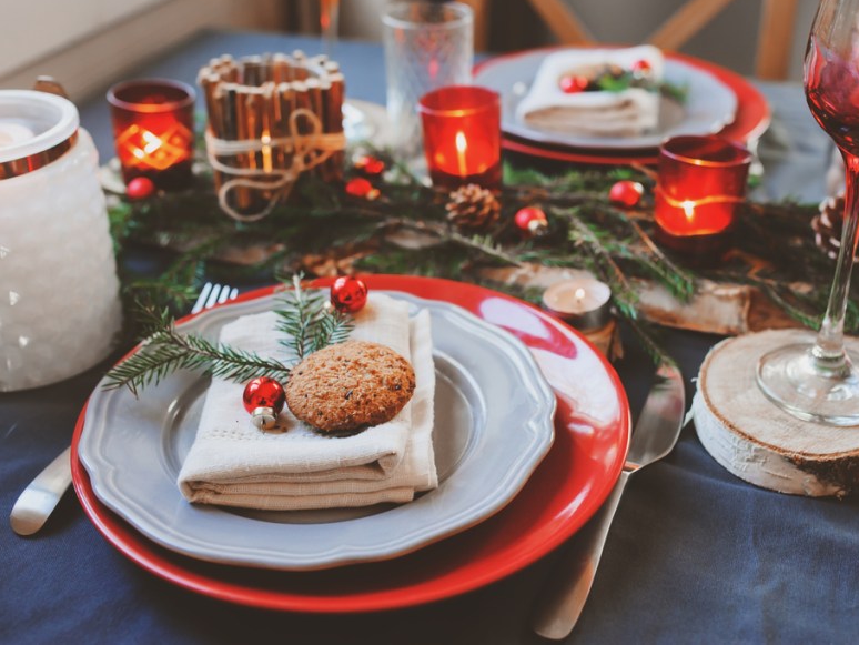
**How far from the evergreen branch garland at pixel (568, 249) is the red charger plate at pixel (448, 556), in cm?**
distance from the red charger plate at pixel (448, 556) to the evergreen branch garland at pixel (568, 249) is roughly 36.4 centimetres

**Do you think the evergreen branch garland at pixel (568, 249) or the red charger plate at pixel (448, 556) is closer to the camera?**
Of the evergreen branch garland at pixel (568, 249) and the red charger plate at pixel (448, 556), the camera is closer to the red charger plate.

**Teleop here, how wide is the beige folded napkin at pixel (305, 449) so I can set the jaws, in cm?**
The beige folded napkin at pixel (305, 449) measures 14.0 centimetres across.

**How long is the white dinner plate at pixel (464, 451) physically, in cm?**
At its longest, the white dinner plate at pixel (464, 451) measures roughly 25.0 centimetres.

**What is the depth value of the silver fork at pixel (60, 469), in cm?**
The distance from the camera to the silver fork at pixel (60, 469) is 83.3 centimetres.

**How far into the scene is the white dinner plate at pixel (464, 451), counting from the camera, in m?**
The white dinner plate at pixel (464, 451) lies at roughly 0.817 metres from the camera.

